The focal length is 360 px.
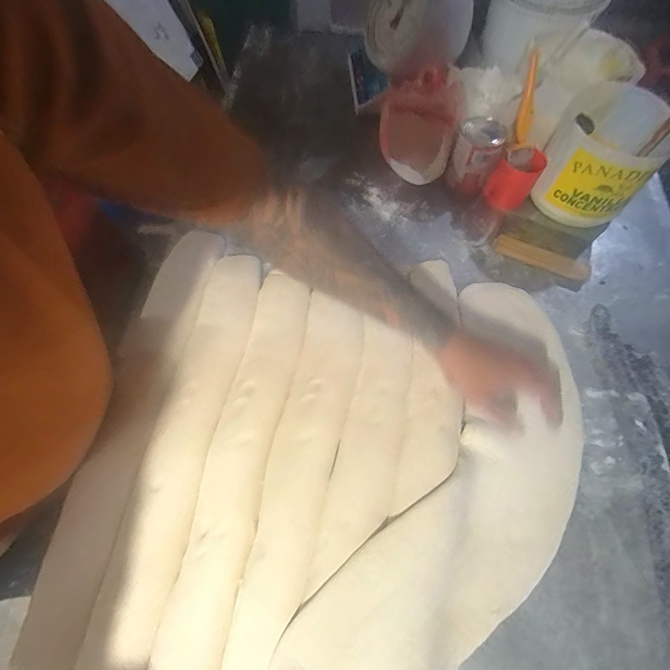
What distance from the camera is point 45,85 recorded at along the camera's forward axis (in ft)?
0.682

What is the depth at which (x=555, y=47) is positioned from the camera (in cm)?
60.4

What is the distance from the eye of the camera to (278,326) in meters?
0.527

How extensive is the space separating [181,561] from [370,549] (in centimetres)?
21.5

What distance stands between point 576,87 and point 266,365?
631mm

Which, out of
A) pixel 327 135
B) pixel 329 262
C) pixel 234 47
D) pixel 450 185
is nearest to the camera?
pixel 329 262

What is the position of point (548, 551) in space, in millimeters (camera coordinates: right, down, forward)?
(257, 260, 434)

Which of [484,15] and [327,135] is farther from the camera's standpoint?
[327,135]

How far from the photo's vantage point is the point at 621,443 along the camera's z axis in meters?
0.477

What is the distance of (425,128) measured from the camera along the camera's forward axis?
67.2cm

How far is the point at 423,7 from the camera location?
1.934 feet

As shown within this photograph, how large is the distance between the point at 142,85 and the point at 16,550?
599 millimetres

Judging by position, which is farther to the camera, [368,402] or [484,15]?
[484,15]

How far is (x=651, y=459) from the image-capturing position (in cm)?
45.4

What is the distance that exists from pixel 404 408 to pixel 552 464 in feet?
0.658

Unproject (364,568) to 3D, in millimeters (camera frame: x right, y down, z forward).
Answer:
(33, 256, 396)

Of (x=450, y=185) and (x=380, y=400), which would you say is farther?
(x=450, y=185)

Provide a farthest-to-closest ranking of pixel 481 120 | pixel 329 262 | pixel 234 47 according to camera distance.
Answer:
1. pixel 234 47
2. pixel 481 120
3. pixel 329 262

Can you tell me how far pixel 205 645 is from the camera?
0.376 metres

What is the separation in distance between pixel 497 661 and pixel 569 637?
0.086 meters

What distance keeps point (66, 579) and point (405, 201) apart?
70.4cm

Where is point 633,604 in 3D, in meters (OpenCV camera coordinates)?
(0.341, 0.307, 0.411)

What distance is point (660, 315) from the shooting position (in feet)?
1.838
